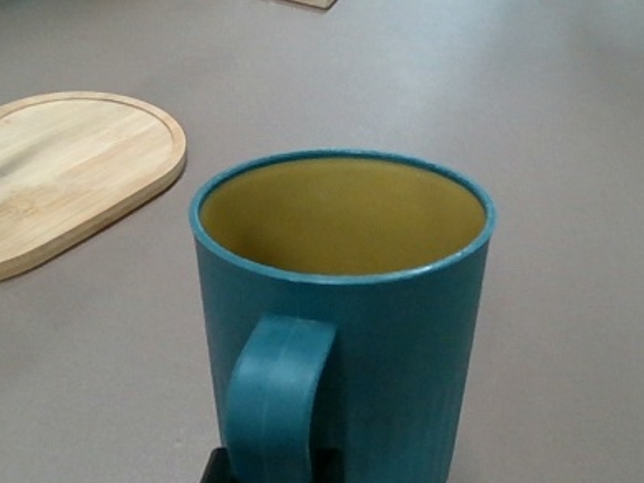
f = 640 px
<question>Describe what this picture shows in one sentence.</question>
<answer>A teal mug with a yellowish inside stands on a plain grey surface, with a rounded light-wood board to its left.</answer>
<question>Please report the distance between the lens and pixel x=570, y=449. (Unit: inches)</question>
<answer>11.5 in</answer>
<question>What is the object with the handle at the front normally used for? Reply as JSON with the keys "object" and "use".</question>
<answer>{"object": "mug", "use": "holding drinks such as coffee or tea"}</answer>
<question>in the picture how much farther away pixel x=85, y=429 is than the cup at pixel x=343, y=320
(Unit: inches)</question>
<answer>5.0 in</answer>
